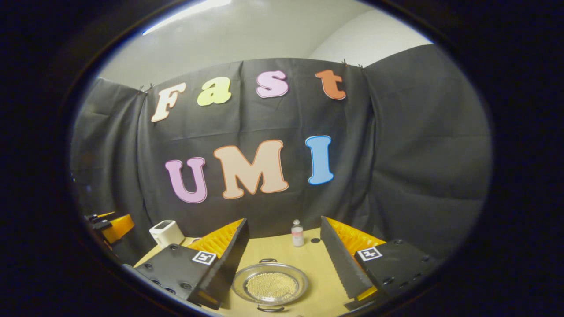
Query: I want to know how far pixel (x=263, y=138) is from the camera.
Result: The camera is 33.1 inches from pixel (x=263, y=138).
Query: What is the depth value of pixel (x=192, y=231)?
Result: Roughly 29.7 inches.
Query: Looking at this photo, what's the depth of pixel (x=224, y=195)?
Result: 31.6 inches, roughly.
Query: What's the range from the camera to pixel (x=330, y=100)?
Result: Approximately 35.2 inches.
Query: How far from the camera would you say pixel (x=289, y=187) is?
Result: About 34.0 inches.
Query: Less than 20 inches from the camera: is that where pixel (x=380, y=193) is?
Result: no
